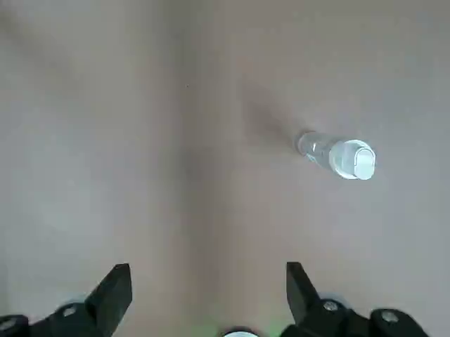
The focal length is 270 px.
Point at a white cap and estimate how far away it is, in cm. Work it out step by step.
Position in the image: (358, 158)
Opposite edges: (356, 178), (361, 145)
Span in the image = √((361 − 356)² + (178 − 145)²) = 33 px
True span ≈ 4.7 cm
Depth = focal length × true span ÷ span in the image = 270 × 4.7 ÷ 33 = 38.5 cm
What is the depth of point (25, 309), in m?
0.72
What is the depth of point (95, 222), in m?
0.67
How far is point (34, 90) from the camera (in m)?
0.61
